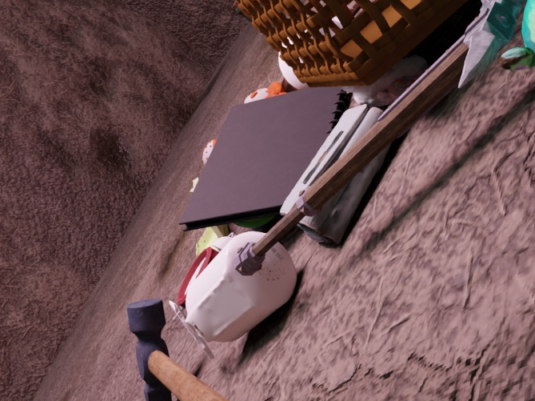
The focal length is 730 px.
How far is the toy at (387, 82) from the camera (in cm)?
69.3
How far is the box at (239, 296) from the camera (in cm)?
71.4
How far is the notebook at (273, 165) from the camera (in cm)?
85.5
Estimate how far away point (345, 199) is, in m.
0.655
